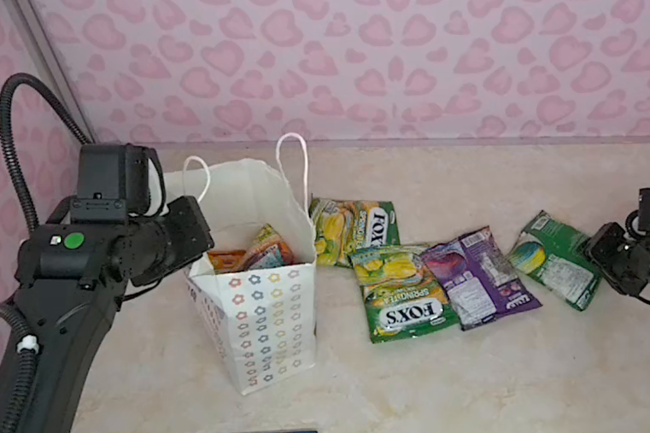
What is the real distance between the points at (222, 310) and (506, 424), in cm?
43.0
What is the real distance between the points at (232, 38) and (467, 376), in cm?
66.8
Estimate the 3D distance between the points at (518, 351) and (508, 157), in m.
0.402
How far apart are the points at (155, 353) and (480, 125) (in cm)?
71.6
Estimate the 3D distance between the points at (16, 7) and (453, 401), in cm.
89.2
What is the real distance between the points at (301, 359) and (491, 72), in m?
0.602
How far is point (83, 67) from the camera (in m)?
1.121
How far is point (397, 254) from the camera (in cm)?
102.2
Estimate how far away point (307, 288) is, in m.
0.768
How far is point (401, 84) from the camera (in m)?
1.164
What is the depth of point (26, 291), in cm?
48.8
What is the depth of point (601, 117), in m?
1.229
